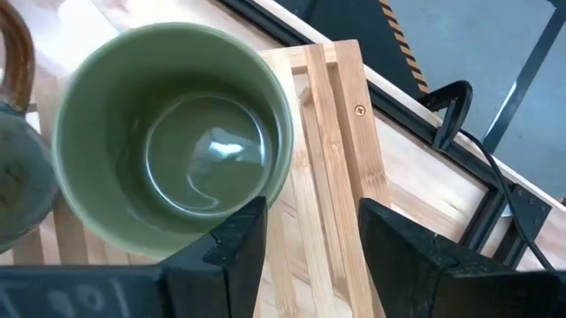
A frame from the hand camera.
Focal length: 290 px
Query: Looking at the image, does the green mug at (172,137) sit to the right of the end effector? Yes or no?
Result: no
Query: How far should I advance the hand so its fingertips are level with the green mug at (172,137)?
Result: 6.4 cm
